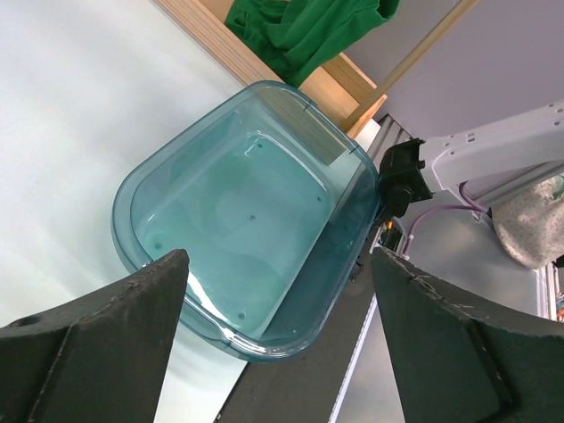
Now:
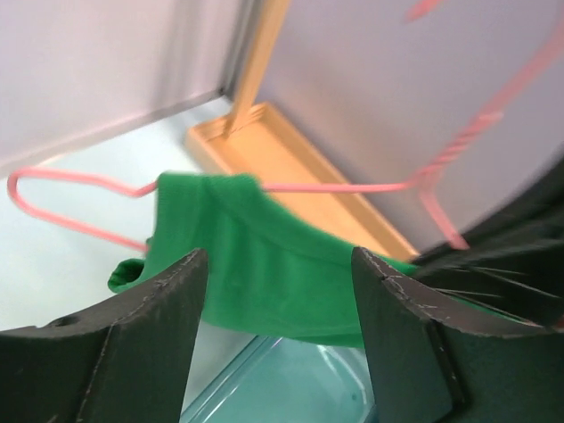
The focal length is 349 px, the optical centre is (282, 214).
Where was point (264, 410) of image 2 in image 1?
[228, 204]
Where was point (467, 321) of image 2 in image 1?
on the gripper
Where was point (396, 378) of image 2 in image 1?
on the gripper
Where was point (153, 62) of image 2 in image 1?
out of view
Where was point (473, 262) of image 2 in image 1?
moved
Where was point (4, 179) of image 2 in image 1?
out of view
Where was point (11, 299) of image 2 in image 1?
out of view
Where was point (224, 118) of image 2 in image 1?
out of view
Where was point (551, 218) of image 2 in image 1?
moved
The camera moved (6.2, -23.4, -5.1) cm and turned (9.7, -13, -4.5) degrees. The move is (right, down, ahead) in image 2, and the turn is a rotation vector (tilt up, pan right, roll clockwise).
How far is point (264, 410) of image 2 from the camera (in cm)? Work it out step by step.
Same point in image 1: (228, 204)
Lens distortion: small
With the camera's turn undone = (228, 204) rotated by (-9.7, 13, 4.5) degrees = (306, 262)
Shift in y = 262 − 410 = -148 px
Pixels from centre = 262 − 214 = 48 px
Depth = (focal length × move down − pixels from centre × move ahead) ÷ shift = (349 × (-23.4) − 48 × (-5.1)) ÷ (-148) = (-8166.6 − (-244.8)) ÷ (-148) = -7921.8 ÷ (-148) = 53.5 cm
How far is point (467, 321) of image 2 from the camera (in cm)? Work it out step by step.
Same point in image 1: it moves with the camera, so can't triangulate
Depth ≈ 7.2 cm
